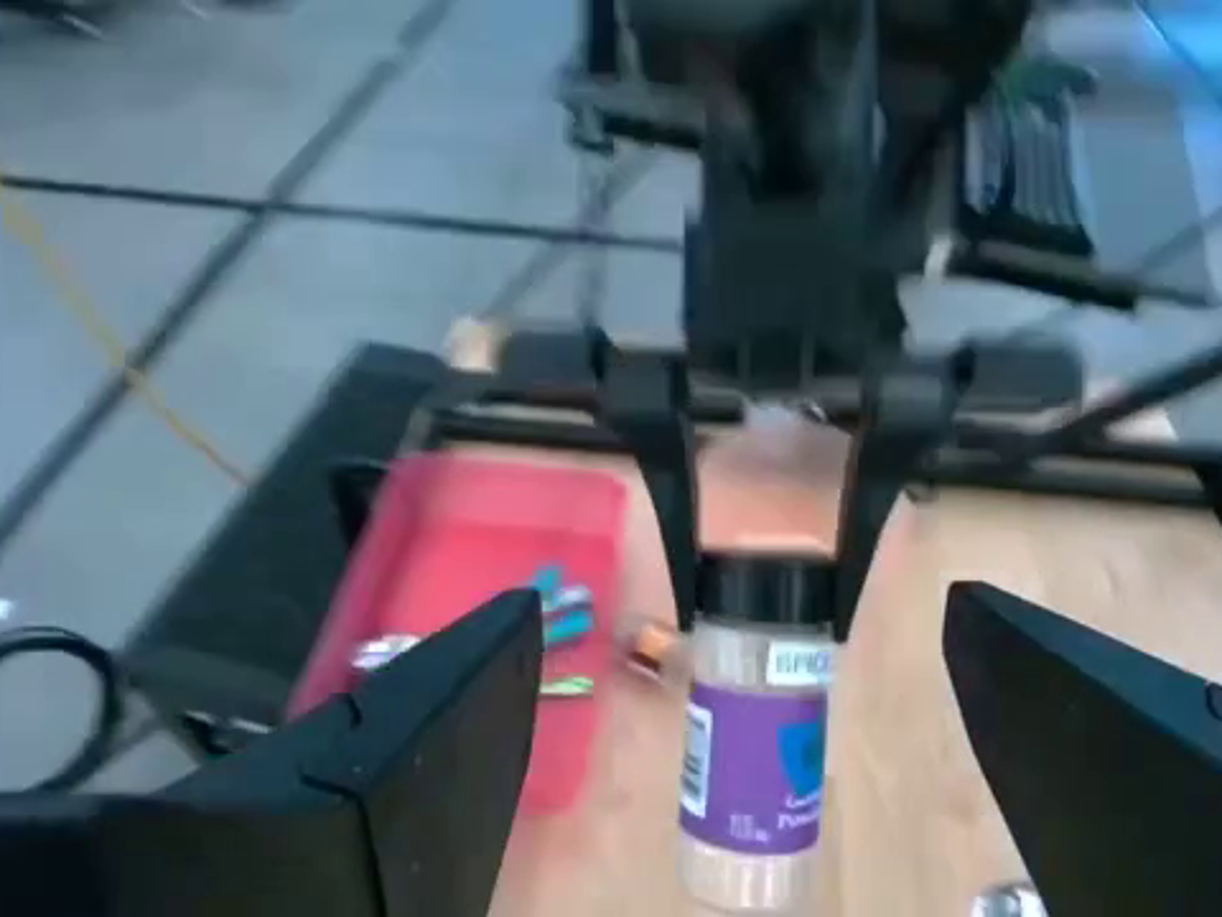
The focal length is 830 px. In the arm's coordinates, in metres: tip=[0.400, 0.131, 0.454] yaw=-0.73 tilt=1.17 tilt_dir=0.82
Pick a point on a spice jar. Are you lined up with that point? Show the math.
Spice jar: at (749, 762)
Where the gripper would land if lowered vertically: below the image
Error right in the image ≈ 0.021 m
Error up in the image ≈ 0.054 m
Image right, in the arm's axes = (cos(yaw), sin(yaw)) = (cos(-0.73), sin(-0.73)) = (0.745, -0.667)
Image up, in the arm's axes = (-sin(yaw), cos(yaw)) = (0.667, 0.745)
Move = error right * image right + error up * image up = 0.021 * (0.745, -0.667) + 0.054 * (0.667, 0.745) = (0.052, 0.026) m
Target = tip + move = (0.400, 0.131) + (0.052, 0.026) = (0.452, 0.157) m
Length of the move = sqrt(0.052^2 + 0.026^2) = 0.058 m
Lined up (within 0.02 m)? 0.058 >= 0.02, so no
